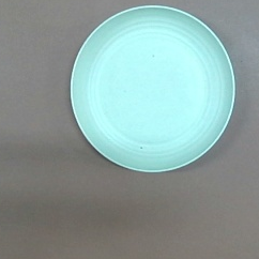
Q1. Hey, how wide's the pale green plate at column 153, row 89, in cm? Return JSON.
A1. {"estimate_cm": 22.5}

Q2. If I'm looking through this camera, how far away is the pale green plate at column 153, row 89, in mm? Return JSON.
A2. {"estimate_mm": 580}

